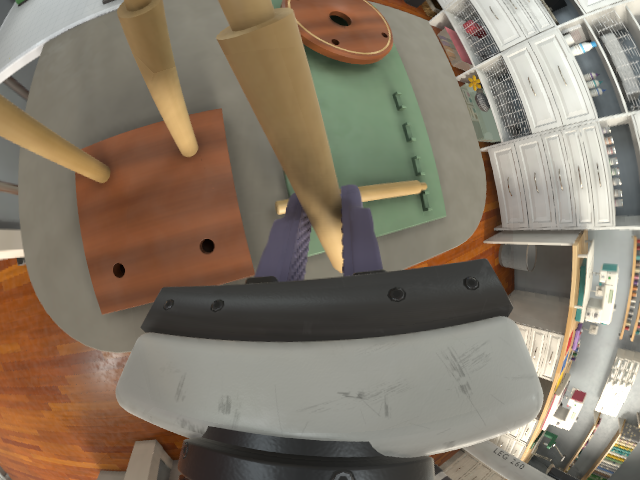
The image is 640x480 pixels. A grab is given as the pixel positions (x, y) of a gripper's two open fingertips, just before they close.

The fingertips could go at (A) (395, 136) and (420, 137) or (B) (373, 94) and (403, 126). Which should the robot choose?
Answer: A

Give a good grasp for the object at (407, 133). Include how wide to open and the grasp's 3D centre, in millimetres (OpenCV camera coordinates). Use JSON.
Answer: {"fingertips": [[393, 115], [420, 148]], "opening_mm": 71, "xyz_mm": [144, -177, 361]}

